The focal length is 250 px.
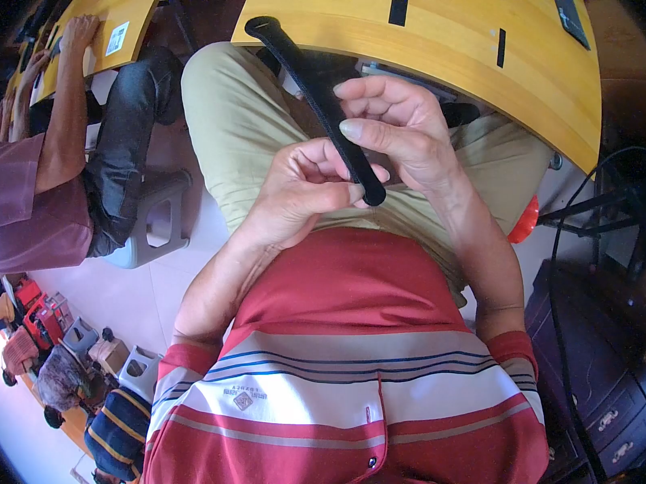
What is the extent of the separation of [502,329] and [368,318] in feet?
0.688

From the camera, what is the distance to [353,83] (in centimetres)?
16.2

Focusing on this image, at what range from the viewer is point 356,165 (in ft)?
0.639

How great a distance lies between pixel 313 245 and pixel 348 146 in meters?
0.145

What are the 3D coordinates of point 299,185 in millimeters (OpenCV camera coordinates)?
(-20, -47, 202)

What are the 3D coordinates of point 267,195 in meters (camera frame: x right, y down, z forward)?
(-0.050, -0.042, 0.217)

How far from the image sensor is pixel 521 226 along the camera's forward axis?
749 mm

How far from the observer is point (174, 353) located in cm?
25.4

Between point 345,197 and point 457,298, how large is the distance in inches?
10.86

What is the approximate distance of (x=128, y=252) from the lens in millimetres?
567

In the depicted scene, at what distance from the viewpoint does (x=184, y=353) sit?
25.6 centimetres

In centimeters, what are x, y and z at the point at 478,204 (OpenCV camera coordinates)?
(15.8, -3.9, 21.6)

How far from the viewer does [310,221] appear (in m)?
0.256

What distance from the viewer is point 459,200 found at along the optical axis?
0.701 ft

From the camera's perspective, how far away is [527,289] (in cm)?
89.4
